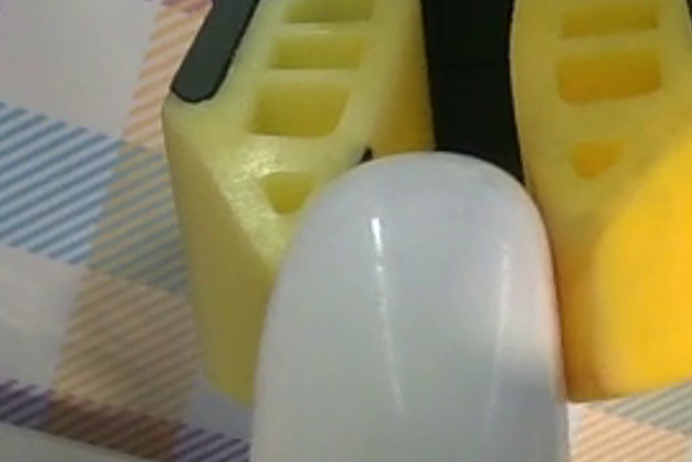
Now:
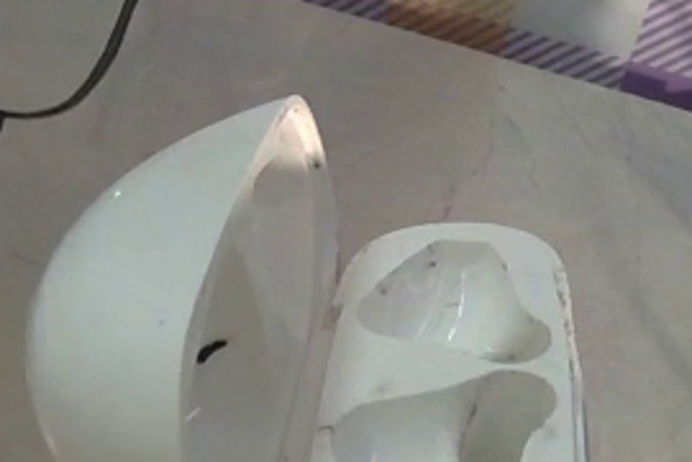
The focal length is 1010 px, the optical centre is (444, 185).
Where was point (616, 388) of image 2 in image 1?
out of view
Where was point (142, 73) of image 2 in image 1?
out of view
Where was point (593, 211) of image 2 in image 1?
out of view
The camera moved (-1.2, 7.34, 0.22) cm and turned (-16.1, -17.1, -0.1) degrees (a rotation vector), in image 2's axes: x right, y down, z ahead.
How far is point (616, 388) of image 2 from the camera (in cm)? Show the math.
Match in image 1: out of view, so can't triangulate
Estimated depth ≈ 40.9 cm
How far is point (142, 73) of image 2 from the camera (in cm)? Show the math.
Match in image 1: out of view, so can't triangulate
Estimated depth ≈ 52.5 cm
